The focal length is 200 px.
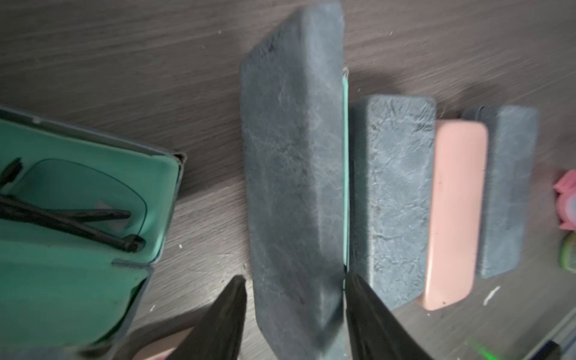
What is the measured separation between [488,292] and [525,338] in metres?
0.144

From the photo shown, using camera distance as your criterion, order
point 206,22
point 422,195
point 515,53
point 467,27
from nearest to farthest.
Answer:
point 206,22 < point 422,195 < point 467,27 < point 515,53

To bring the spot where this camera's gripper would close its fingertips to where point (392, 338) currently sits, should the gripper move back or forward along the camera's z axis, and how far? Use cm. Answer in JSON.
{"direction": "back", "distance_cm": 3.3}

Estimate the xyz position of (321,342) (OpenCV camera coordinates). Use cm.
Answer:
(1.1, 6.3, 8.1)

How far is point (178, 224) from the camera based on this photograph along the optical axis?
0.440ft

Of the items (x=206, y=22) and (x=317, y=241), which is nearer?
(x=317, y=241)

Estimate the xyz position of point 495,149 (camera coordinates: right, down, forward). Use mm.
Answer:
(187, -21, 186)

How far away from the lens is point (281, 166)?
0.285ft

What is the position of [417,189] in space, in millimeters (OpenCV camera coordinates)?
(97, 12, 157)

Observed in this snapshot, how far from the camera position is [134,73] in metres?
0.117

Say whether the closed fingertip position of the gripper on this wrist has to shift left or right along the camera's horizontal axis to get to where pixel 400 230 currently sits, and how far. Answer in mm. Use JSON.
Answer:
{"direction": "right", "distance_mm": 84}

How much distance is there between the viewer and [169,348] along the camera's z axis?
129mm

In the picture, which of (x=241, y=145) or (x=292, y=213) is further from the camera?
(x=241, y=145)

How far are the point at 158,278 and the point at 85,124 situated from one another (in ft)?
0.319

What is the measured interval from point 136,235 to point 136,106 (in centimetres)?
7.0

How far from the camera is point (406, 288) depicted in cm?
16.7

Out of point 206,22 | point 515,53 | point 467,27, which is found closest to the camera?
point 206,22

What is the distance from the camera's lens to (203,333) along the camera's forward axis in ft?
0.207

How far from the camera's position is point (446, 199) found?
0.172 m

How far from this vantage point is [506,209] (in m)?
0.202

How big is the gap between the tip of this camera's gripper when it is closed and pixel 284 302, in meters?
0.009

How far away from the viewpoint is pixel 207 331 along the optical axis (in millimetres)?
64

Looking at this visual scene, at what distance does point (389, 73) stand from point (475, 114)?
0.316 feet

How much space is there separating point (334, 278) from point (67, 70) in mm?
168

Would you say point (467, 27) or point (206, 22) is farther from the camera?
point (467, 27)

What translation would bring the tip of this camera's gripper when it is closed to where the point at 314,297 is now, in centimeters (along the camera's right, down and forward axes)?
(0.8, -0.5, -1.6)

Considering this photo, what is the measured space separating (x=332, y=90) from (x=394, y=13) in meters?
0.157
